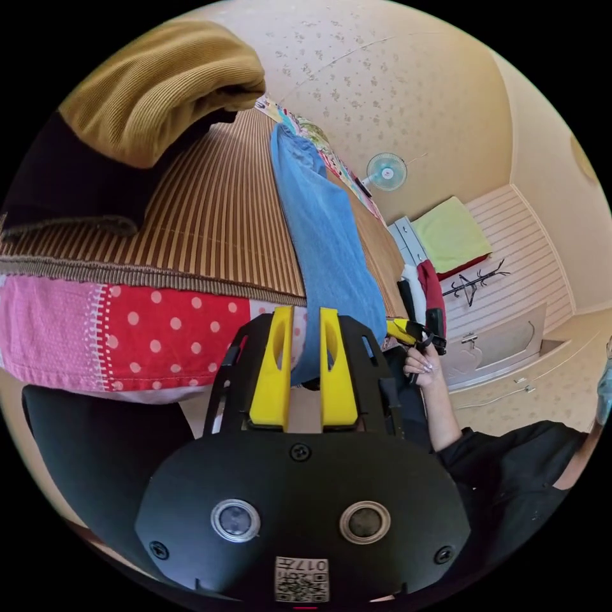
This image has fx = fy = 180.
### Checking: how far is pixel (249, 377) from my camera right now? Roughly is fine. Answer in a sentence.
Relative to the camera, pixel (249, 377) sits at a depth of 7 centimeters.

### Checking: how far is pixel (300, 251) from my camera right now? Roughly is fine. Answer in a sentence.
Relative to the camera, pixel (300, 251) sits at a depth of 24 centimeters.

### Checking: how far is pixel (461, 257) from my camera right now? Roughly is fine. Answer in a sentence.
Relative to the camera, pixel (461, 257) sits at a depth of 170 centimeters.

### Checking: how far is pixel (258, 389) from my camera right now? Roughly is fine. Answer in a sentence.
Relative to the camera, pixel (258, 389) sits at a depth of 7 centimeters.

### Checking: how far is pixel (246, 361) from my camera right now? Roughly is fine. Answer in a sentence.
Relative to the camera, pixel (246, 361) sits at a depth of 8 centimeters.

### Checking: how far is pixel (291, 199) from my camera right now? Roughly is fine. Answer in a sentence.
Relative to the camera, pixel (291, 199) sits at a depth of 28 centimeters.

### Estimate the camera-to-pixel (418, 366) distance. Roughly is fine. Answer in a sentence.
In camera coordinates, pixel (418, 366) has a depth of 37 centimeters.

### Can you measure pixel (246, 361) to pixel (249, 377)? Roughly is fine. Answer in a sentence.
In the real scene, pixel (246, 361) and pixel (249, 377) are separated by 1 centimeter, point to point.

